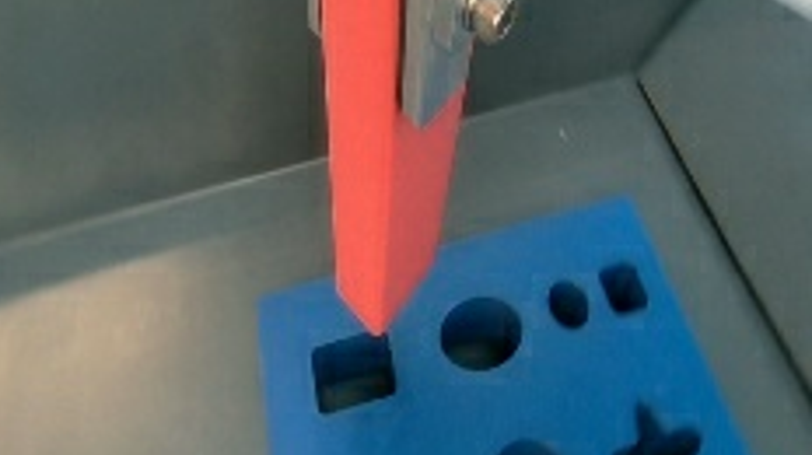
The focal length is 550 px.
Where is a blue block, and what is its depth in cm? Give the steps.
Position in the image: (554, 355)
Edges: (272, 442), (722, 403)
Span in pixels = √((722 - 272)² + (442 - 403)²) = 452 px
Actual span ≈ 22.6 cm
Depth = focal length × actual span / span in pixels = 550 × 22.6 / 452 = 27.5 cm
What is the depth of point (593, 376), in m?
0.281
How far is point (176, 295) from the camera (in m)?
0.367
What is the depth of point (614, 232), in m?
0.317
